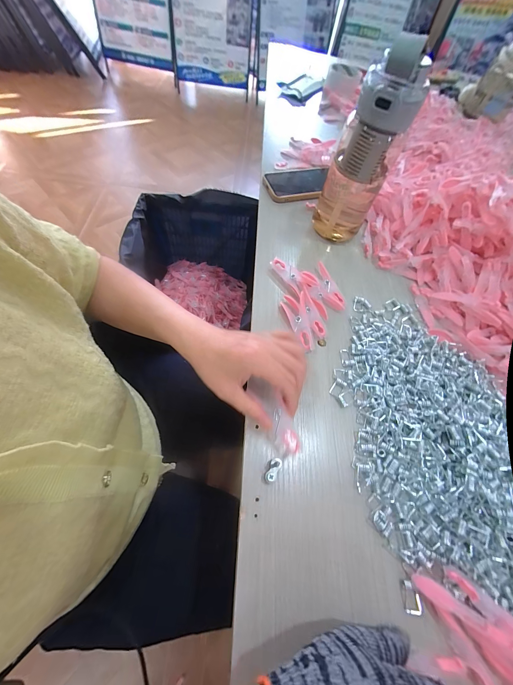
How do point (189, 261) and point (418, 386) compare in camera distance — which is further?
point (189, 261)

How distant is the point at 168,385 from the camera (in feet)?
1.61

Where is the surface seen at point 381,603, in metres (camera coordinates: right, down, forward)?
(0.109, 0.228, 0.223)

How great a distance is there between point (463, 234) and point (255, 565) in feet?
1.67

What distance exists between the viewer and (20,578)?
15.7 cm

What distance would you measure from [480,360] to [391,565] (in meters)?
0.27

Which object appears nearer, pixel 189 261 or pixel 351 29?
pixel 189 261

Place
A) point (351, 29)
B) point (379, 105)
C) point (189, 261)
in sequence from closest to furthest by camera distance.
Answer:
point (379, 105)
point (189, 261)
point (351, 29)

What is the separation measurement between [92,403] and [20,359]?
0.07 metres

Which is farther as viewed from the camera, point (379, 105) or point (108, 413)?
point (379, 105)

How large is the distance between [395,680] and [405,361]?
27.3 centimetres

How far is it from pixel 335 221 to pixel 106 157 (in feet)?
6.21

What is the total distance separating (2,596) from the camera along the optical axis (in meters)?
0.15

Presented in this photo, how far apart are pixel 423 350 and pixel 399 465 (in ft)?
0.51

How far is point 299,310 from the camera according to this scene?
1.160 ft

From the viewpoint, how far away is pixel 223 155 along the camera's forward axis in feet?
5.63

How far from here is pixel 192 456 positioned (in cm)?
50.4

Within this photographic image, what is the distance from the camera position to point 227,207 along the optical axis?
98.9 centimetres

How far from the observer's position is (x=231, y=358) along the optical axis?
24.8cm

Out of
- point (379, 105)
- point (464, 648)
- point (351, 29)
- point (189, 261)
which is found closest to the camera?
point (464, 648)

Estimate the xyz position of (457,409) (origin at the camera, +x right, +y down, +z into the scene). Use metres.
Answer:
(0.230, 0.077, 0.293)

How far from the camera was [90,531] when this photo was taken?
21.6 centimetres

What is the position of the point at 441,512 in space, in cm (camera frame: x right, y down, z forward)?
(18.5, 17.0, 25.4)
